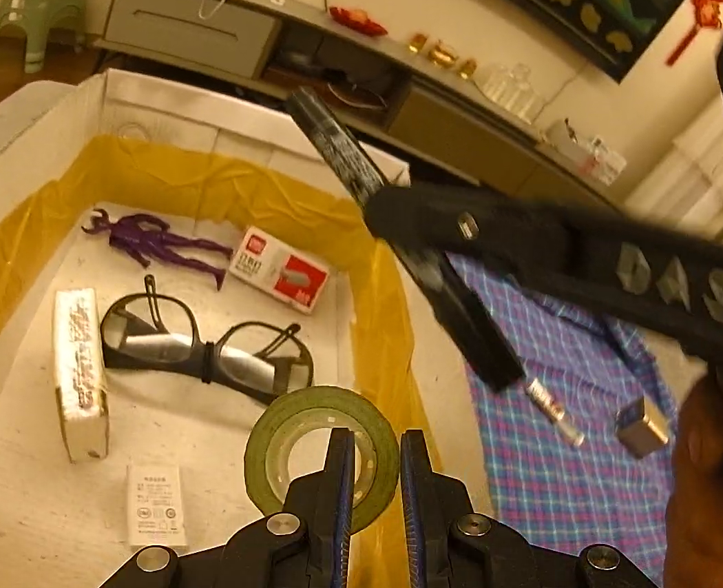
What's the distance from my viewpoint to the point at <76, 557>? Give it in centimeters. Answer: It's roughly 14.1 cm from the lens.
